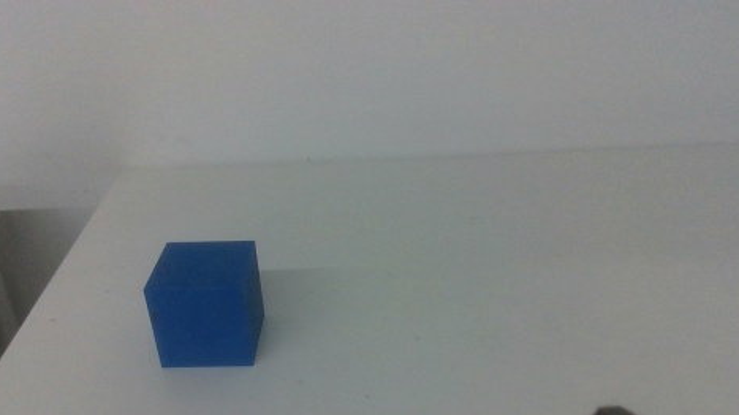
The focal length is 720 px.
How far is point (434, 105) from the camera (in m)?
0.60
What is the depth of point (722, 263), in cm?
46.1
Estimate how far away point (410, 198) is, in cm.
57.0
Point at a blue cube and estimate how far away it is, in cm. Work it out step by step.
Location: (203, 285)
Opposite edges: (202, 243), (206, 367)
Size in pixels = √((206 − 202)² + (367 − 243)²) = 124 px
Actual size ≈ 6.8 cm
Depth = focal length × actual size / size in pixels = 720 × 6.8 / 124 = 39.5 cm
